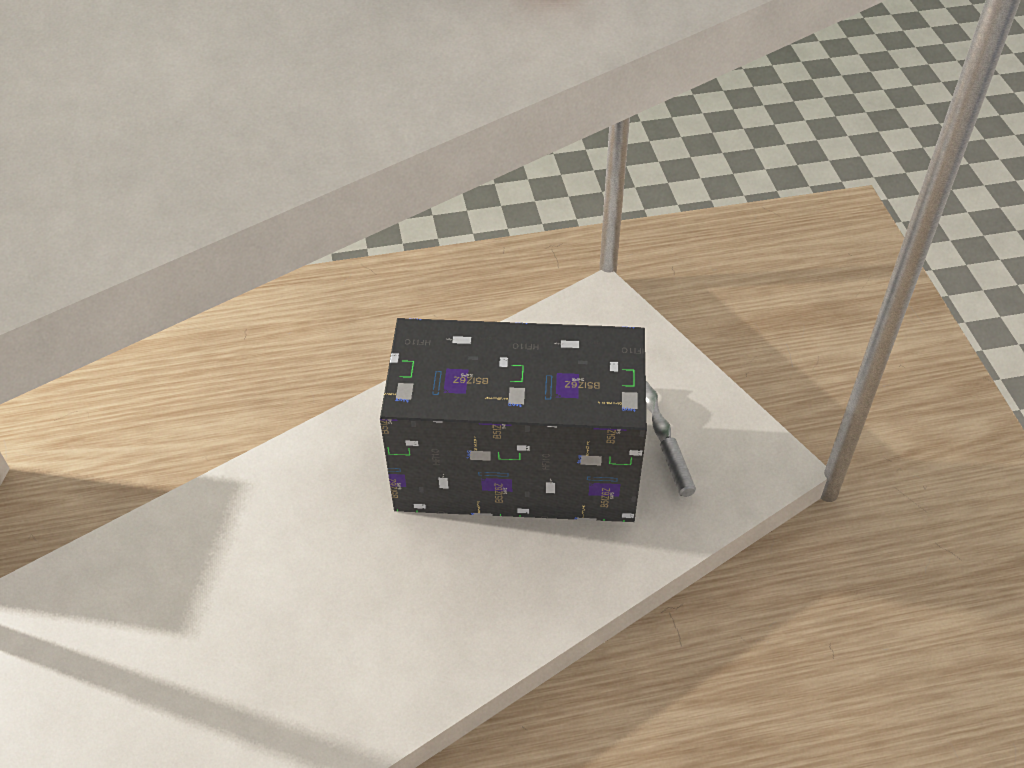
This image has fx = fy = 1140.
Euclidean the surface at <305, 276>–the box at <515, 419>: 9.8 inches.
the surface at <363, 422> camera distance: 24.1 inches.
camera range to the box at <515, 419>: 20.3 inches.
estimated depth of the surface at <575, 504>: 22.0 inches.
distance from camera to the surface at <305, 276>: 27.9 inches.
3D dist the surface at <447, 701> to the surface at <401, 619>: 1.8 inches.
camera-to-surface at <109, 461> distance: 24.3 inches.
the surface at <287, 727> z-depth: 19.7 inches.
